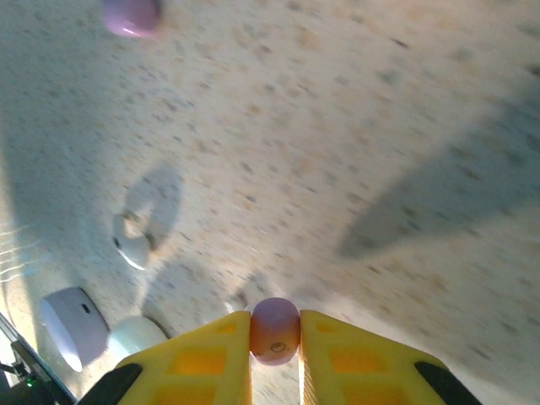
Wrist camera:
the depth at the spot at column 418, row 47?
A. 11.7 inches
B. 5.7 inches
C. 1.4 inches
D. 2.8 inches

D

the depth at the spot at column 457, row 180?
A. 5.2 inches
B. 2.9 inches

B

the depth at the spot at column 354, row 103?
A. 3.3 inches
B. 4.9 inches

A

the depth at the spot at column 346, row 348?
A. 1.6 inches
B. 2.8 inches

B

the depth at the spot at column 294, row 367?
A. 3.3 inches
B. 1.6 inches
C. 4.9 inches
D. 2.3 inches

C

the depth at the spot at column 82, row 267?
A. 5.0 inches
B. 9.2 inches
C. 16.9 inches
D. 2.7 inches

B

